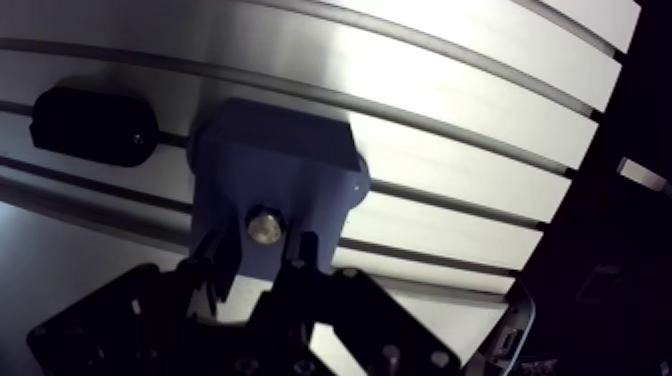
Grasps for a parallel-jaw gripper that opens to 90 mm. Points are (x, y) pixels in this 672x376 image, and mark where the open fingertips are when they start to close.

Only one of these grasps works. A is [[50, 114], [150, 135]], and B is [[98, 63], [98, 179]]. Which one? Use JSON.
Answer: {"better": "B", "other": "too_narrow"}

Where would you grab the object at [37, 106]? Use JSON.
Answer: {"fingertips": [[92, 171], [100, 71]]}

